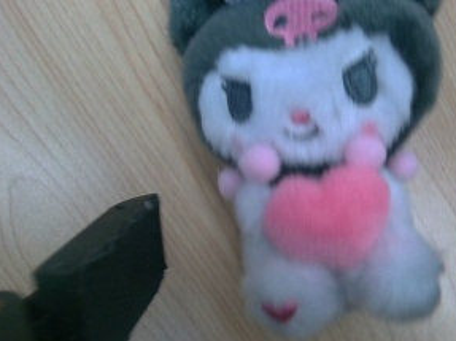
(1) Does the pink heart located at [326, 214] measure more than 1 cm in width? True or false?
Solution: true
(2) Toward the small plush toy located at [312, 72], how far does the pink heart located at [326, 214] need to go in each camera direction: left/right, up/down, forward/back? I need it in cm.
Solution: left by 0.3, then up by 3.6, then forward by 0.9
